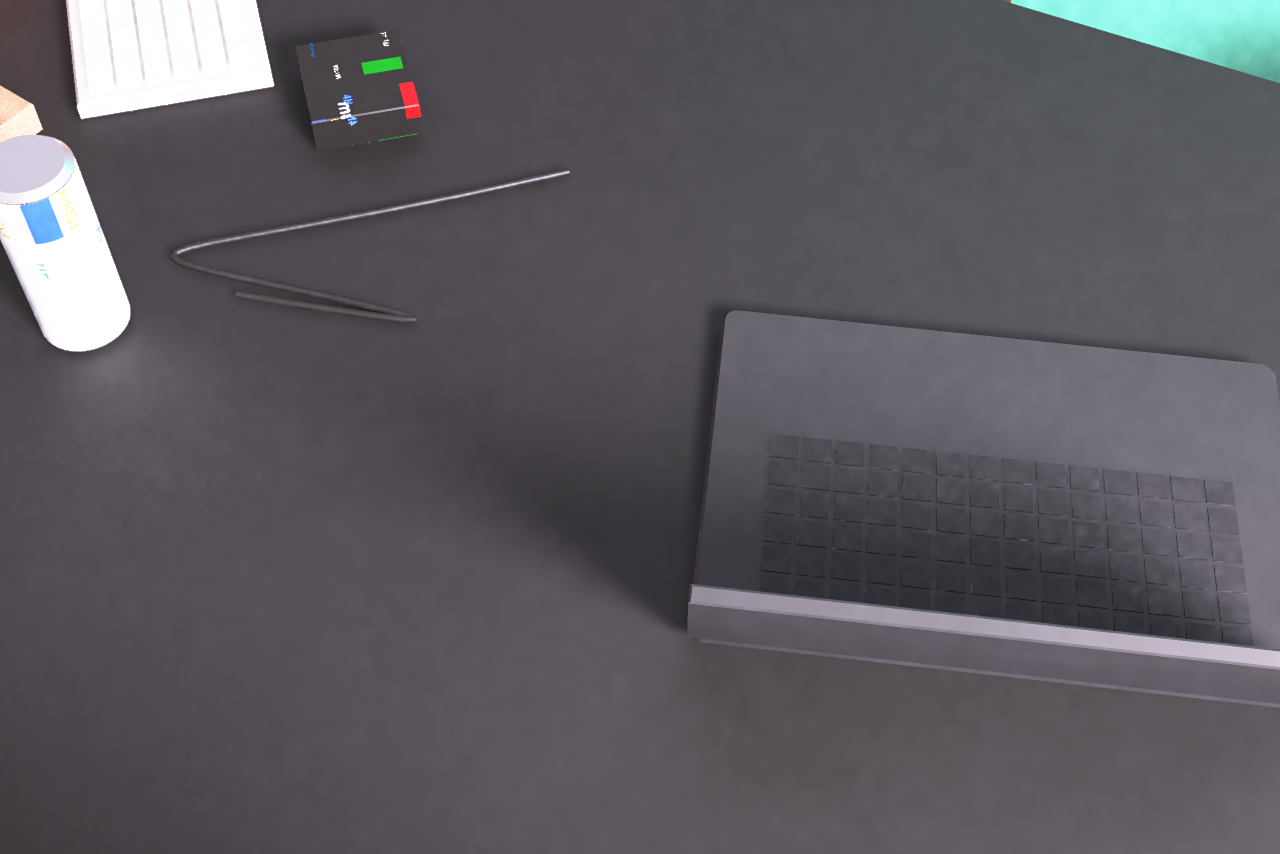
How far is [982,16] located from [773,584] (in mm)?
521

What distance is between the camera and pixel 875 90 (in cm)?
109.3

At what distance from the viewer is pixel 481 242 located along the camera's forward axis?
100.1cm

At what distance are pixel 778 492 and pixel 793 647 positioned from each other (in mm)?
101

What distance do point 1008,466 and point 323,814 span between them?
421mm

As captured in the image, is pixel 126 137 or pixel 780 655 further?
pixel 126 137

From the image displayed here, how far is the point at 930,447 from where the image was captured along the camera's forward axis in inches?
35.37

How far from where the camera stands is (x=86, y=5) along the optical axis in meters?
1.10

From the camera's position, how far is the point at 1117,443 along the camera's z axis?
903 millimetres

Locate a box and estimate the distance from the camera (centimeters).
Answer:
(358, 90), 104.3 centimeters

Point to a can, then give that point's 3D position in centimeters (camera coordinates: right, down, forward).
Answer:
(58, 245), at (-32.3, -10.1, 86.5)

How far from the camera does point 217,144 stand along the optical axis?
104.7cm

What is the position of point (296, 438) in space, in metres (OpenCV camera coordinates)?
(-0.200, 0.007, 0.907)

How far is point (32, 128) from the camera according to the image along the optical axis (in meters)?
1.04

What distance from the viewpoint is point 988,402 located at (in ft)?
3.01

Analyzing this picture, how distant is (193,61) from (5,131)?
0.434ft

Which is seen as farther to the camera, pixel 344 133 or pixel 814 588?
pixel 344 133

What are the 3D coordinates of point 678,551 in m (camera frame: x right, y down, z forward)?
(0.021, 0.069, 0.868)

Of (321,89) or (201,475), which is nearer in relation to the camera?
(201,475)
